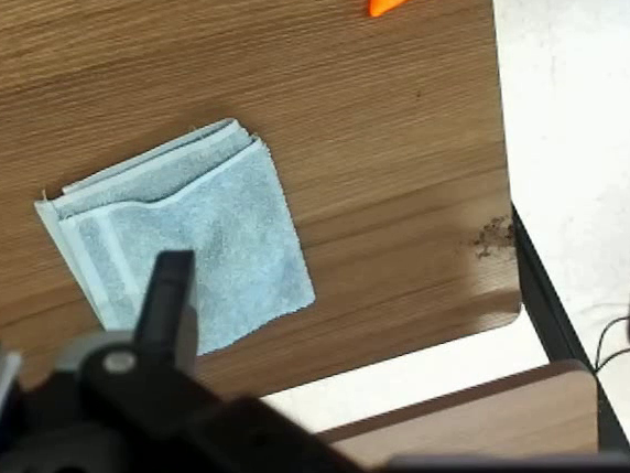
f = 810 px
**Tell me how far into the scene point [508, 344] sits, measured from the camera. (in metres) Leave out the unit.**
1.660

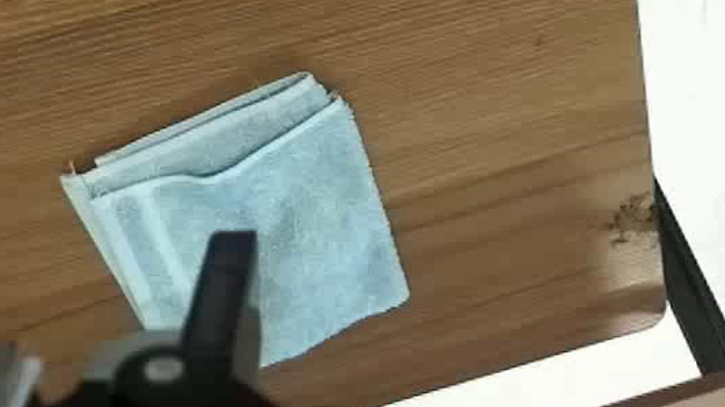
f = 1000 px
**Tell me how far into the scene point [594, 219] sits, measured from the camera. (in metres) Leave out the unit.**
0.700

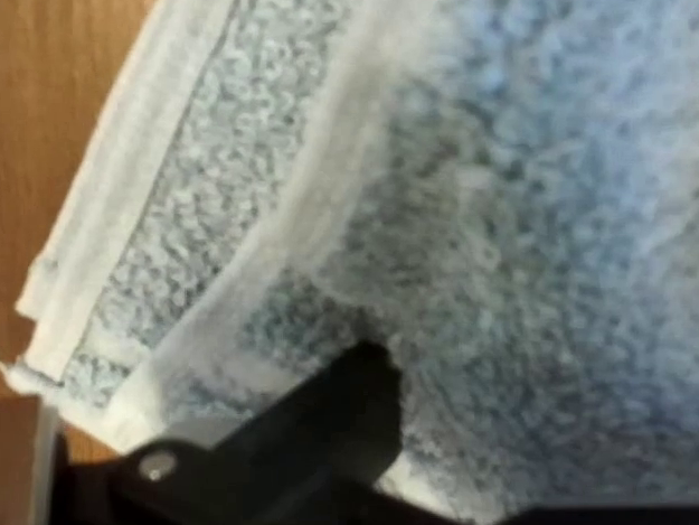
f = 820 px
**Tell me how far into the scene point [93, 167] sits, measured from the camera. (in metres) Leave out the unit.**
0.138

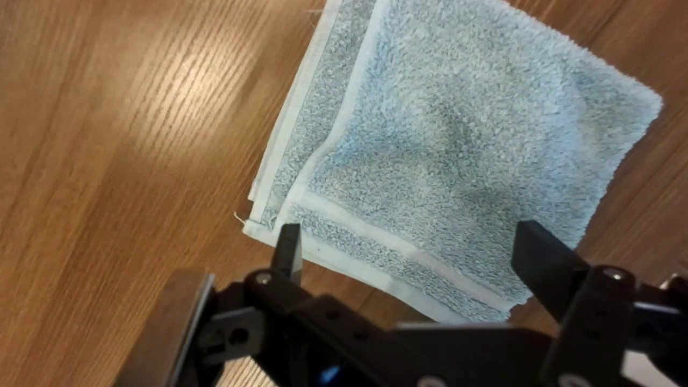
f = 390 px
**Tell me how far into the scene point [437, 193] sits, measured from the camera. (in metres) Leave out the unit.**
0.241

